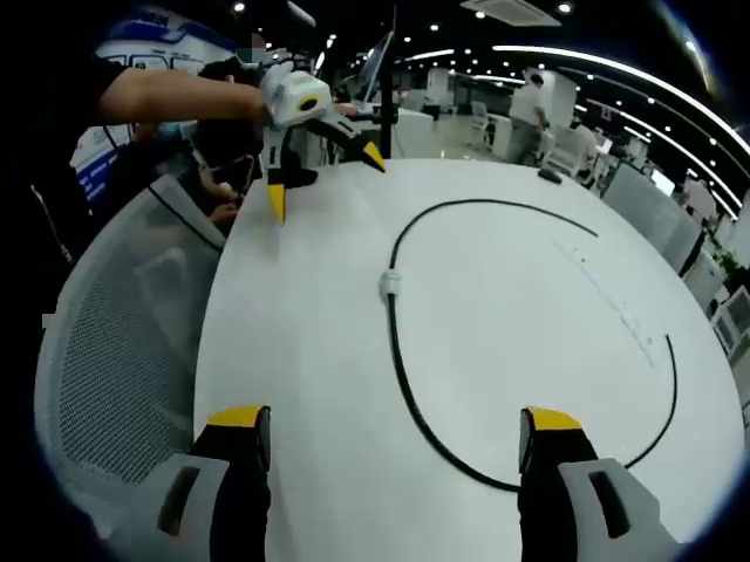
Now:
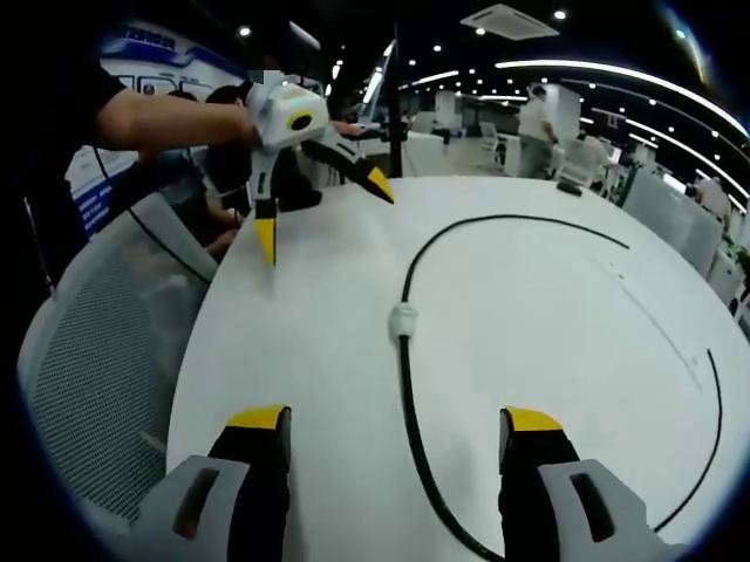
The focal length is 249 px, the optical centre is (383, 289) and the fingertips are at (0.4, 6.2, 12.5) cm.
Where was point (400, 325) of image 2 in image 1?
[388, 285]
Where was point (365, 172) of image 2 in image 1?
[360, 146]
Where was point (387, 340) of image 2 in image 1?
[377, 297]
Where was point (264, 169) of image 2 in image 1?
[274, 143]
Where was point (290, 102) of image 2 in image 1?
[299, 88]
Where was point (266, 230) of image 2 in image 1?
[278, 194]
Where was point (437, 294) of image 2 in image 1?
[419, 264]
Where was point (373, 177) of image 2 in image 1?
[367, 150]
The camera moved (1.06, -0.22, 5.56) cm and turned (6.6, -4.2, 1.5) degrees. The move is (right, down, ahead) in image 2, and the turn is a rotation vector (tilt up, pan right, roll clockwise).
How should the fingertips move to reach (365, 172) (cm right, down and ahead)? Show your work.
In image 1: (360, 146)
Lens distortion: too large to triangulate
Estimated depth ≈ 27.4 cm
Right of the camera ≈ -2.2 cm
Down from the camera ≈ -14.0 cm
From the fingertips = (right, down, depth) − fingertips = (-2.2, -14.0, 27.4) − (0.4, 6.2, 12.5) = (-2.6, -20.2, 14.9) cm
Is that point where the fingertips would close? no
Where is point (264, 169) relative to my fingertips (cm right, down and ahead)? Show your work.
In image 1: (274, 143)
Lens distortion: noticeable, but triangulation still works here
Without the rotation = (274, 143) rotated by (-6.6, 4.2, -1.5) degrees = (297, 185)
Shift in x = 297 − 264 = 33 px
Pixels from centre = 297 − 383 = -86 px
Depth = (focal length × move right − pixels from centre × move ahead) / shift = (249 × 1.06 − (-86) × 5.56) / 33 = (263.94 − (-478.16)) / 33 = 742.1 / 33 = 22.5 cm
Right of the camera ≈ -13.0 cm
Down from the camera ≈ -13.1 cm
From the fingertips = (right, down, depth) − fingertips = (-13.0, -13.1, 22.5) − (0.4, 6.2, 12.5) = (-13.4, -19.3, 10.0) cm
Is that point where the fingertips would close? no
